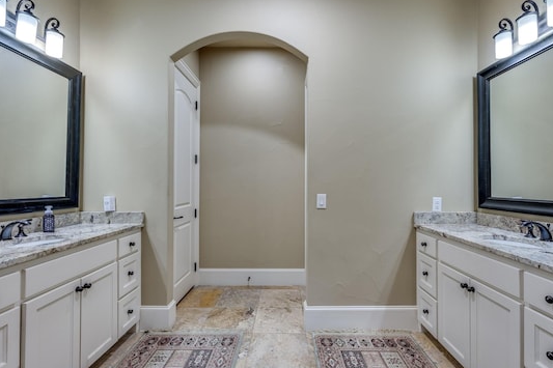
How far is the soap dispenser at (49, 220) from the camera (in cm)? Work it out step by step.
Opposite edges: (48, 205), (48, 232)
Real span ≈ 18.2 cm
Span in pixels = 232 - 205 = 27 px
Focal length ≈ 280 px
Depth = focal length × real span / span in pixels = 280 × 18.2 / 27 = 188.7 cm
